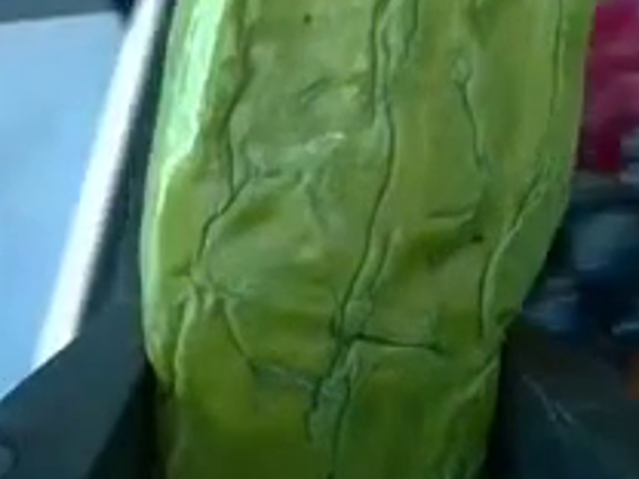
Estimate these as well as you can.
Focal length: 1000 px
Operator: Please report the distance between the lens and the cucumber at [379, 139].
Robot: Roughly 82 millimetres
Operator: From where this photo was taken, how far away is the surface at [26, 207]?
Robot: Roughly 1606 millimetres
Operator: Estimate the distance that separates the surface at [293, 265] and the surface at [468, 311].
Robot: Roughly 16 millimetres
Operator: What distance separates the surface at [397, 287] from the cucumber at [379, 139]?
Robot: Roughly 12 millimetres
